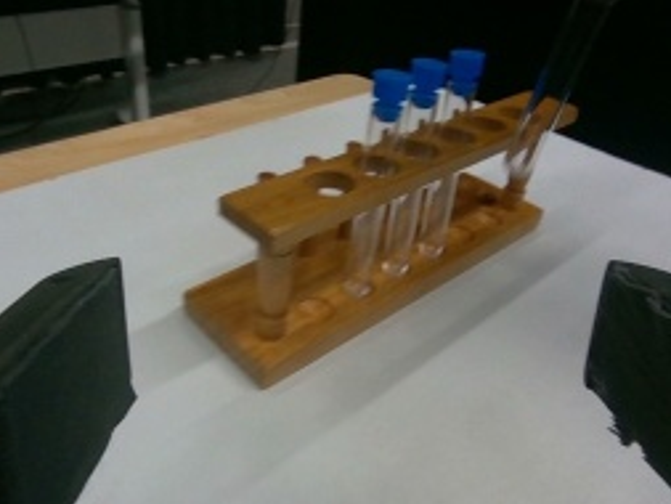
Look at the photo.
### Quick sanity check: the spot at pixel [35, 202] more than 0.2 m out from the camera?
yep

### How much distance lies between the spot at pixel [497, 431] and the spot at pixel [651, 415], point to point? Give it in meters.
0.184 m

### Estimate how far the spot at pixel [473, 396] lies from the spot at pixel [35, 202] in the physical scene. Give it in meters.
0.295 m

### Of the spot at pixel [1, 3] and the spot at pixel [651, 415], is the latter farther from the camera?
nope

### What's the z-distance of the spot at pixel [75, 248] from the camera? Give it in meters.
0.332 m

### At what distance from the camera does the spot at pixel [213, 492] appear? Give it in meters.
0.217 m

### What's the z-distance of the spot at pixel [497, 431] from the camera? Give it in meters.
0.258 m

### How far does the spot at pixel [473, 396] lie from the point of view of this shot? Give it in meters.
0.273 m

